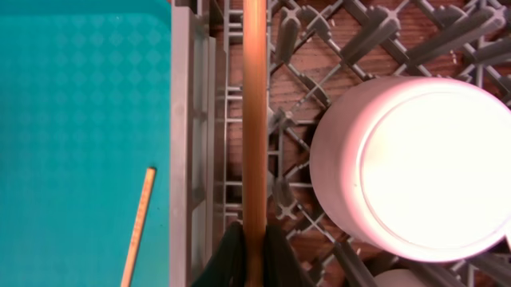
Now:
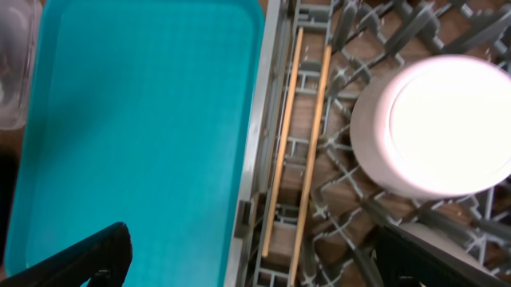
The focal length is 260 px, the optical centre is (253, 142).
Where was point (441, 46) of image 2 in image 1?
[404, 50]
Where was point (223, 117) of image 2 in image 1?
[151, 161]
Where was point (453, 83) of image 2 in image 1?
[438, 117]
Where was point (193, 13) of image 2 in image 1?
[92, 27]
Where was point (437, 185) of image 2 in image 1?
[430, 253]
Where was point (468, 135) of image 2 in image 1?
[462, 184]
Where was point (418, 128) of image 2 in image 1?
[400, 182]
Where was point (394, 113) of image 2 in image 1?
[367, 165]
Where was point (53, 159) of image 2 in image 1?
out of view
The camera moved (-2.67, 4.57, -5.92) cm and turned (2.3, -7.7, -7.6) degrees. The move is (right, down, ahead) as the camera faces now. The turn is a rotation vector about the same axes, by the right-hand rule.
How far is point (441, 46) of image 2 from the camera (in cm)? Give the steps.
Match in image 1: (404, 50)
Lens distortion: small
Without the rotation = (404, 50) rotated by (-2.3, 7.7, 7.6) degrees = (464, 78)
Shift in y = 78 - 46 = 32 px
Pixels from centre = 78 - 142 = -64 px
Depth = (focal length × move down - pixels from centre × move ahead) / shift = (260 × 4.57 - (-64) × (-5.92)) / 32 = (1188.2 - 378.88) / 32 = 809.32 / 32 = 25.3 cm
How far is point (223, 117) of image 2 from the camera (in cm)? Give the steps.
Match in image 1: (151, 161)
Lens distortion: small
Without the rotation = (151, 161) rotated by (-2.3, 7.7, 7.6) degrees = (187, 160)
Shift in y = 160 - 117 = 43 px
Pixels from centre = 160 - 142 = 18 px
Depth = (focal length × move down - pixels from centre × move ahead) / shift = (260 × 4.57 - 18 × (-5.92)) / 43 = (1188.2 - (-106.56)) / 43 = 1294.76 / 43 = 30.1 cm
